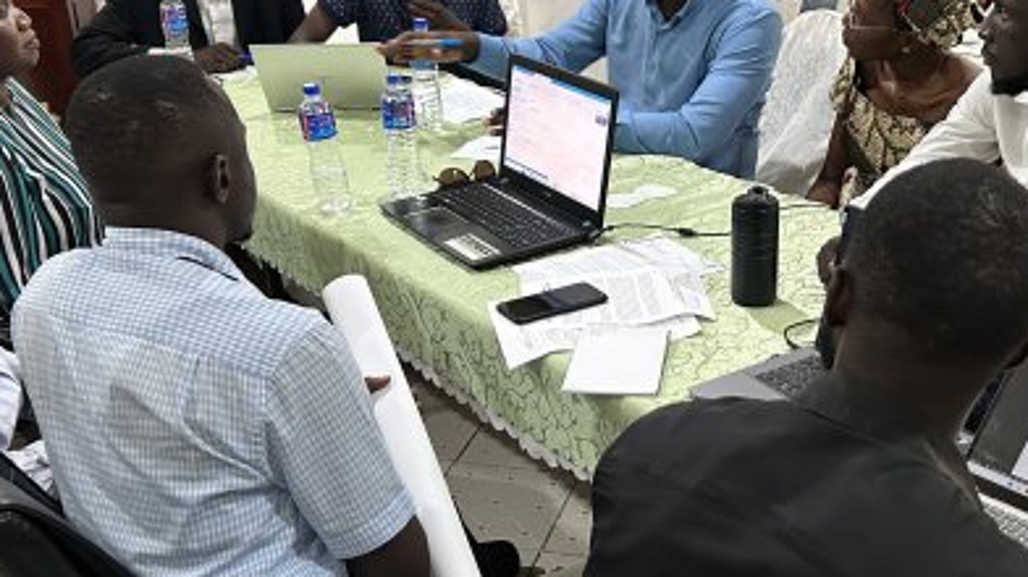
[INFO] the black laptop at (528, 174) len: 1.2 feet
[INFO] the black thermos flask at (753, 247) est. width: 0.2 feet
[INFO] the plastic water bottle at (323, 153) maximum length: 0.8 feet
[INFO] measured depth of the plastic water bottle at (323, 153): 9.5 feet
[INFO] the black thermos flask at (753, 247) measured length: 0.5 feet
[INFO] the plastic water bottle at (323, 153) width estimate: 0.2 feet
